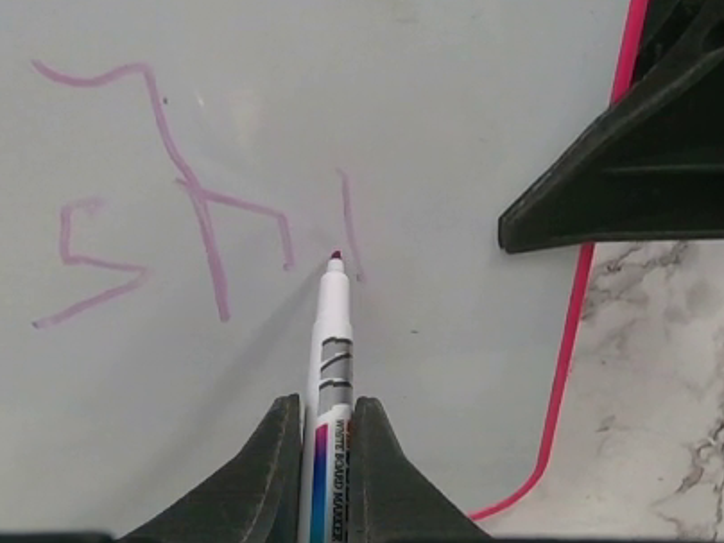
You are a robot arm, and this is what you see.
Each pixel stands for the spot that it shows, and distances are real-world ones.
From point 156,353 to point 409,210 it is 0.082m.
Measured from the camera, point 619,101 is 0.209m away.
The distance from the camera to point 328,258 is 0.201m.
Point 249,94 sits 0.166m from the camera.
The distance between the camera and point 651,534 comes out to 0.342m.
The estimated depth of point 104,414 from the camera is 0.201m.
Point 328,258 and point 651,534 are 0.249m apart.
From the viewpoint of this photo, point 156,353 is 0.196m away.
